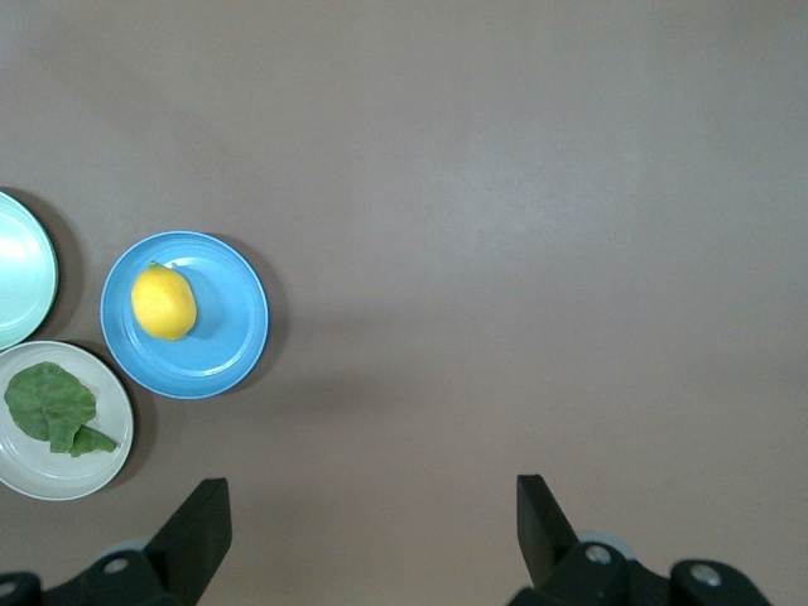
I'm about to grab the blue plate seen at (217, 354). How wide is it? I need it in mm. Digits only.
199
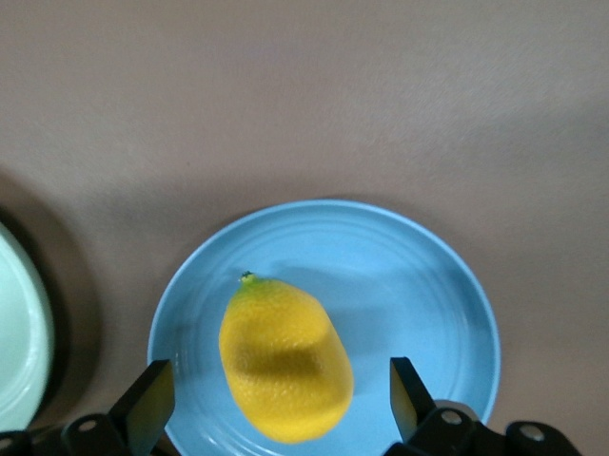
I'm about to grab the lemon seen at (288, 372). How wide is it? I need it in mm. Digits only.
57
